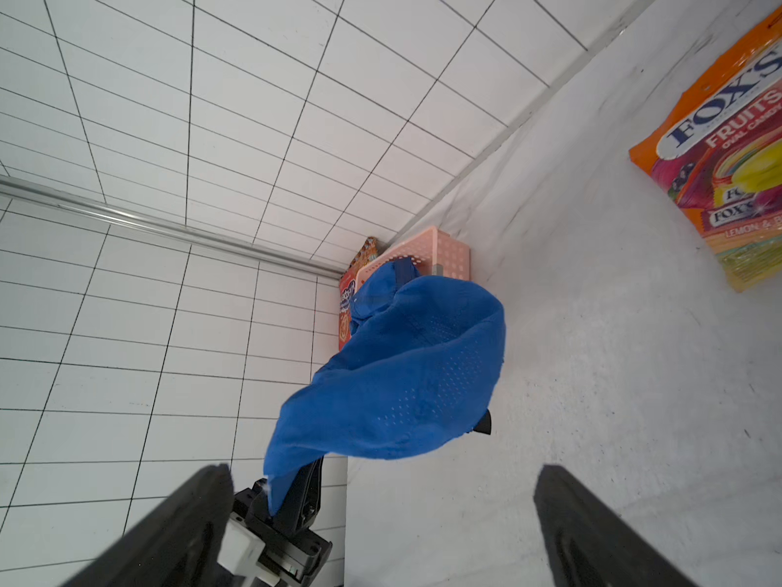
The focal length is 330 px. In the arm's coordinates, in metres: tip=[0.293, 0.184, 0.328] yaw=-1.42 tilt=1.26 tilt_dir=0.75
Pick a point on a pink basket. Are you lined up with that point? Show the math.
Pink basket: at (439, 254)
Where the gripper would land if lowered straight down: (770, 476)
Error right in the image ≈ -0.236 m
Error up in the image ≈ 0.272 m
Image right, in the arm's axes = (cos(yaw), sin(yaw)) = (cos(-1.42), sin(-1.42)) = (0.150, -0.989)
Image up, in the arm's axes = (-sin(yaw), cos(yaw)) = (0.989, 0.150)
Move = error right × image right + error up × image up = -0.236 × (0.150, -0.989) + 0.272 × (0.989, 0.150) = (0.234, 0.274) m
New position = tip + move = (0.293, 0.184) + (0.234, 0.274) = (0.527, 0.458) m
Length of the move = √(0.234² + 0.274²) = 0.360 m
Lined up (within 0.02 m)? 0.360 ≥ 0.02, so no
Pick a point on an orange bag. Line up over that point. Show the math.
Orange bag: at (756, 150)
Where the gripper would land if lowered straight down: (770, 476)
Error right in the image ≈ 0.075 m (measured in the arm's xy plane; from this camera angle, the point appears left of the landing spot)
Error up in the image ≈ 0.206 m
Image right, in the arm's axes = (cos(yaw), sin(yaw)) = (cos(-1.42), sin(-1.42)) = (0.150, -0.989)
Image up, in the arm's axes = (-sin(yaw), cos(yaw)) = (0.989, 0.150)
Move = error right × image right + error up × image up = 0.075 × (0.150, -0.989) + 0.206 × (0.989, 0.150) = (0.215, -0.043) m
New position = tip + move = (0.293, 0.184) + (0.215, -0.043) = (0.508, 0.141) m
Length of the move = √(0.215² + (-0.043)²) = 0.219 m
Lined up before moving (within 0.02 m)? 0.219 ≥ 0.02, so no
